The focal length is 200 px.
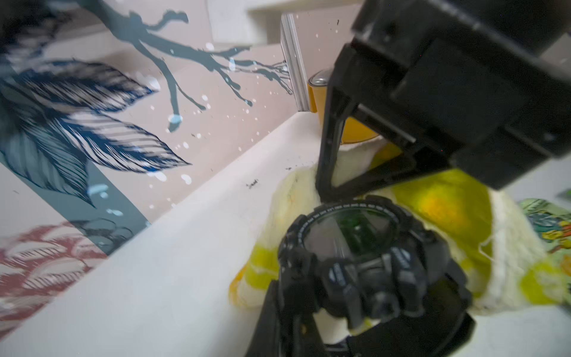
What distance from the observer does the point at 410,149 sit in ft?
0.31

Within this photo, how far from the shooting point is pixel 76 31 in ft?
1.09

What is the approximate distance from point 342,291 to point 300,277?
16 millimetres

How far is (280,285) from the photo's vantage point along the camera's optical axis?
0.262 feet

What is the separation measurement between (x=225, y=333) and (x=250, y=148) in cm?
42.5

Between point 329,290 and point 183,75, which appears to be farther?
point 183,75

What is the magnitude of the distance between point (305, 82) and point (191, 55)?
0.37m

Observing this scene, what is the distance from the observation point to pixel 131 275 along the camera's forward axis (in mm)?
322

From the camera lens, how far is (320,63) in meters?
0.61

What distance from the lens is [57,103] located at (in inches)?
13.07

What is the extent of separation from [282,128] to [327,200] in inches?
19.80

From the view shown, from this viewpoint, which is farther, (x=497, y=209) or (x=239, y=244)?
(x=239, y=244)

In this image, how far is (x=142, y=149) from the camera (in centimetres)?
42.5

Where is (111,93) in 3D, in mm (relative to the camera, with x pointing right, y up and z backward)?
(-327, 144, -378)

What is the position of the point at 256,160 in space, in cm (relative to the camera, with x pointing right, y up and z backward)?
(-7.1, 3.3, -50.3)

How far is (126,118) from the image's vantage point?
1.312 feet

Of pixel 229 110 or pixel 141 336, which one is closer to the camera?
pixel 141 336
